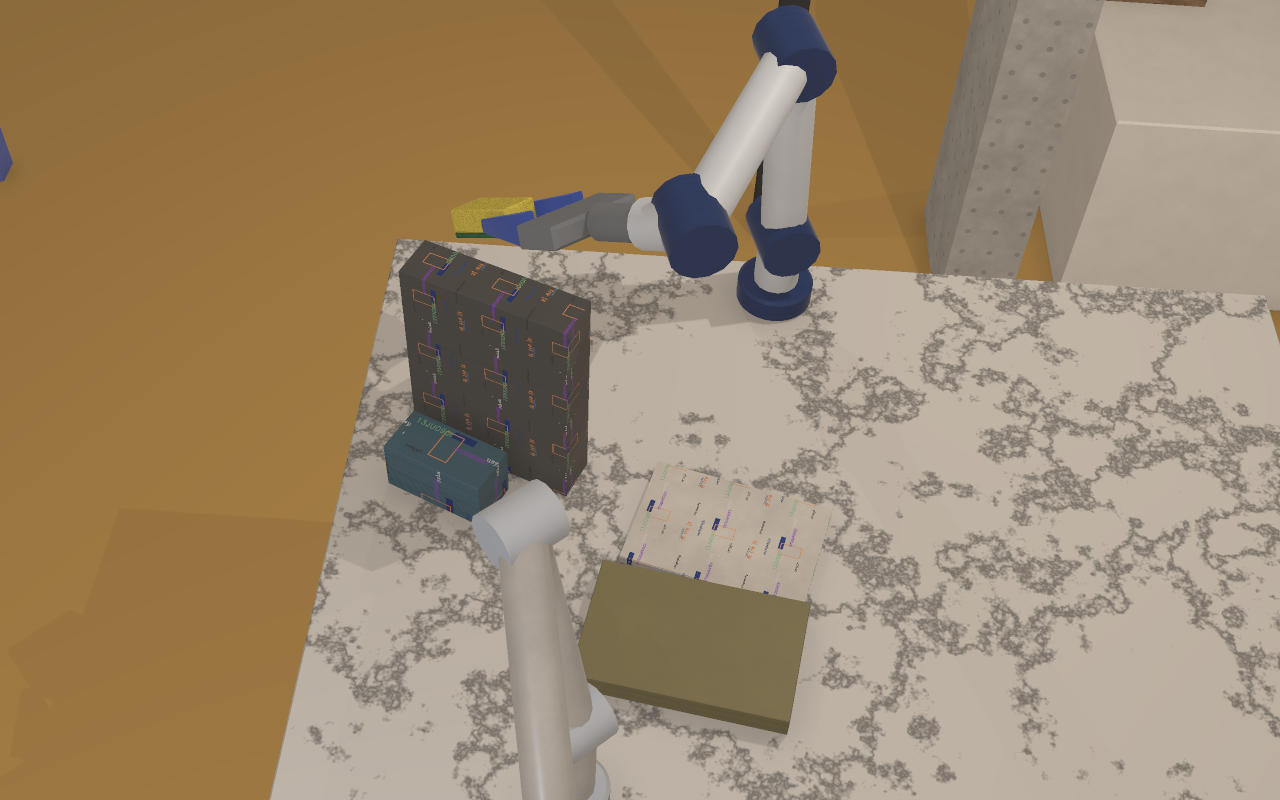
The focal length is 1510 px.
Operator: Is the book near (726,533) further back in the scene than the surface at (47,177)? (Y/N)
Robot: N
Operator: I'm wondering how far the surface at (791,293) is from the surface at (746,59). A rough figure will do. Spell it out.
Robot: five feet
Operator: Find the real distance, not the image one, between the surface at (345,427) and the book near (726,533). A rough figure will do. Spell it out.
Robot: four feet
Operator: What is the distance between the camera and the box near (446,466)? A rough figure will do. Spell it out.
Robot: six feet
Operator: distance camera the surface at (574,438)
A rough figure will do. Spell it out.
Robot: six feet
Operator: How far into the scene is the surface at (345,427), counting from the camera? A rough figure will do. Spell it out.
Robot: nine feet
Operator: Say how far the surface at (47,177) is from the surface at (574,438). A rough figure will do. Spell it out.
Robot: six feet
Operator: I need to know which is nearer the camera, the surface at (791,293) or the surface at (18,131).
Robot: the surface at (791,293)
